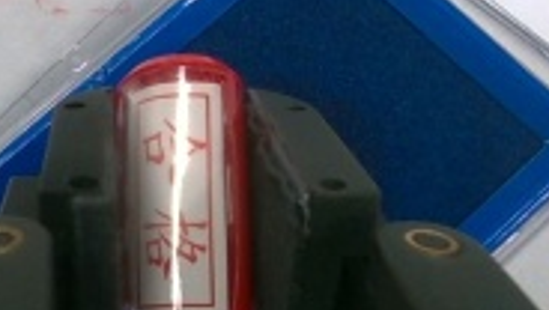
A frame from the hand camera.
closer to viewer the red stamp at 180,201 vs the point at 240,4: The red stamp at 180,201
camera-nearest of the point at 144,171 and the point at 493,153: The point at 144,171
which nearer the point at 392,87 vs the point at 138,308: The point at 138,308
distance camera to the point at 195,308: 3.9 inches
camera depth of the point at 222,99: 4.3 inches
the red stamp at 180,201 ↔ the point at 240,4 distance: 2.4 inches
